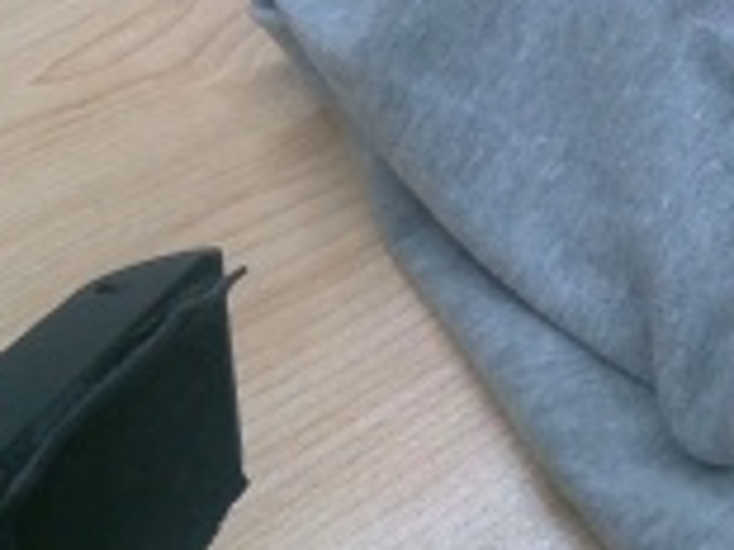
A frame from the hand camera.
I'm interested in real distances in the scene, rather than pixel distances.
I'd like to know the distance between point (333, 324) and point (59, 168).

6.0 cm

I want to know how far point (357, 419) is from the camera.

16.6 cm

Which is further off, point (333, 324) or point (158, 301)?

Point (333, 324)

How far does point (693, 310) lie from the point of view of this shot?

14.8 cm

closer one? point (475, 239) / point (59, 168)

Point (475, 239)

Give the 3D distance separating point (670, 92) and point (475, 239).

3.9 cm

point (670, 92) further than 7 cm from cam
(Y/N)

Y

